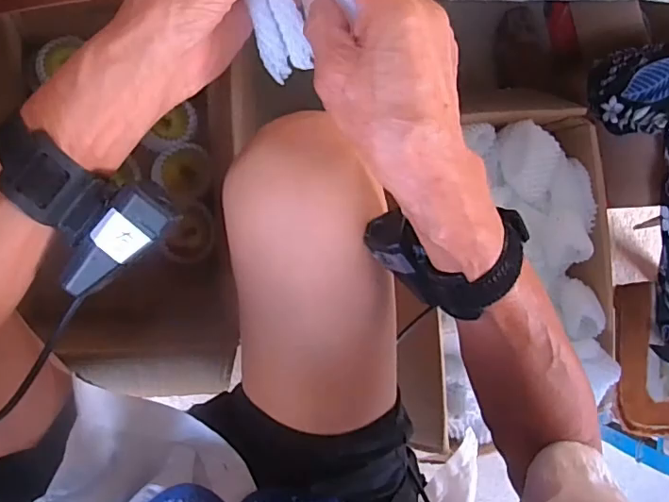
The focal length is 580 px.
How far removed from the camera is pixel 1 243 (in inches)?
9.73

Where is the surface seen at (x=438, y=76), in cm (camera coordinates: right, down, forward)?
(5.5, -8.8, 28.4)

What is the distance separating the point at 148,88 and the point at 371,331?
0.224 m

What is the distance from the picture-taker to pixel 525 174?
64.5cm

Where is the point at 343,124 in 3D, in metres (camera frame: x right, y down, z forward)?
(0.005, -0.064, 0.291)

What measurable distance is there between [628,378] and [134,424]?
0.695 m

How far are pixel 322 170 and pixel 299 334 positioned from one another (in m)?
0.110

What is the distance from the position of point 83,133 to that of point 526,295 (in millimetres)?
258

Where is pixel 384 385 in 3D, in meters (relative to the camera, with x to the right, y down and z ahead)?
(0.040, 0.102, 0.434)

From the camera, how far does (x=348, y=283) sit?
1.218 ft

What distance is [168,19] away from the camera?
9.73 inches

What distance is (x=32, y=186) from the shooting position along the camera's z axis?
243 millimetres

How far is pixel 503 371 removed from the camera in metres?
0.353

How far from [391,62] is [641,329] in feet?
2.233

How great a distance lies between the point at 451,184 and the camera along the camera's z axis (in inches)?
11.47

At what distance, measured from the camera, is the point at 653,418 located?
0.761 m

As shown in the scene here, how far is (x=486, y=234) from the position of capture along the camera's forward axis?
0.311 metres
